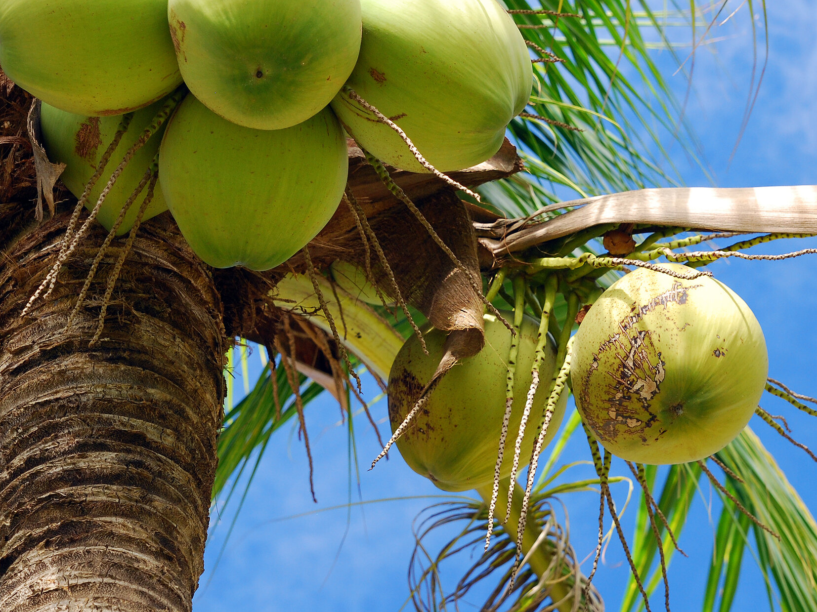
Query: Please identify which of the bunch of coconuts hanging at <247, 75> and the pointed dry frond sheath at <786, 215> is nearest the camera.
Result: bunch of coconuts hanging
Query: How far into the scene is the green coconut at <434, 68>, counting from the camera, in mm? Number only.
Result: 1555
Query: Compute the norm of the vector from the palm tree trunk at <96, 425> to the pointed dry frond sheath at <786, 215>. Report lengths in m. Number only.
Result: 0.804
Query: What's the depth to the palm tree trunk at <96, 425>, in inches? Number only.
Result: 65.3
